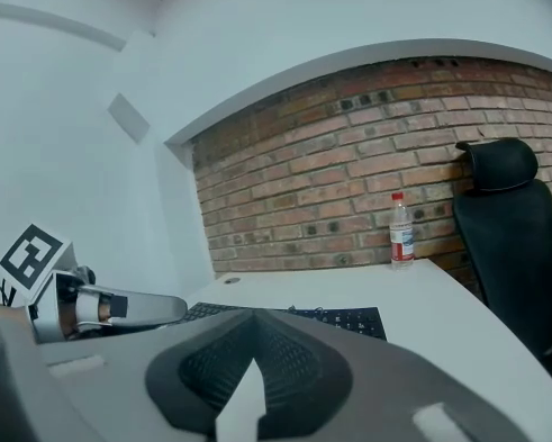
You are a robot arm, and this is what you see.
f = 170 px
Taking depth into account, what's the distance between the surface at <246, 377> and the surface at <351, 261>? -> about 51.8 centimetres
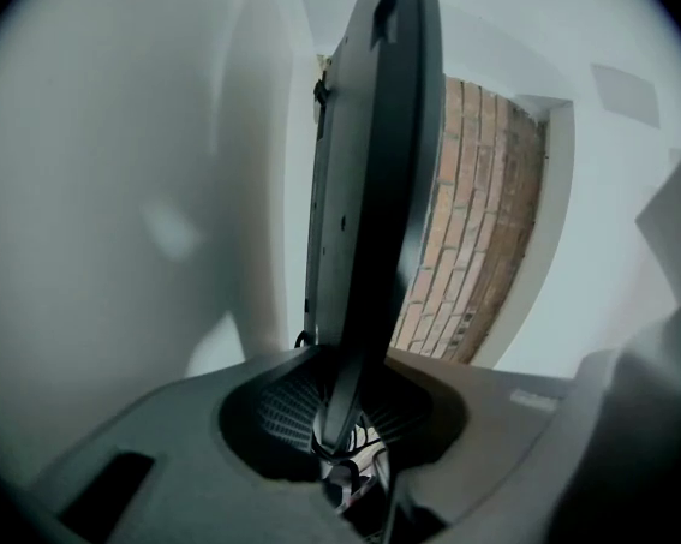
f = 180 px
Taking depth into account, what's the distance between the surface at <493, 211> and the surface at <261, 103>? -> about 64.9 centimetres
